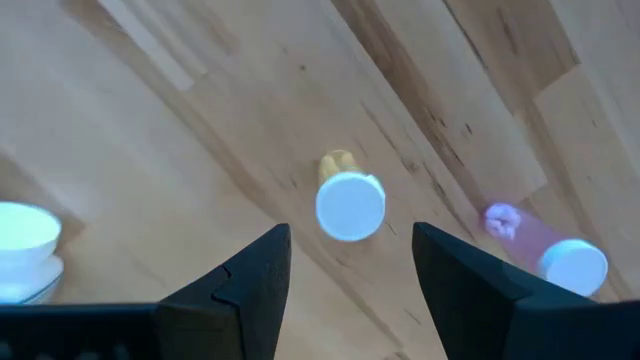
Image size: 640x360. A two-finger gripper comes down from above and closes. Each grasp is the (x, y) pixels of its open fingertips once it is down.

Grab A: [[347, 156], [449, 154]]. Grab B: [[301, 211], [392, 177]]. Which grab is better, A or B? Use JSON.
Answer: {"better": "B", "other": "finger_hits_object"}

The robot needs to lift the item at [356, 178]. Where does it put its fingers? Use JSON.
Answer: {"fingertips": [[290, 186], [391, 182]]}

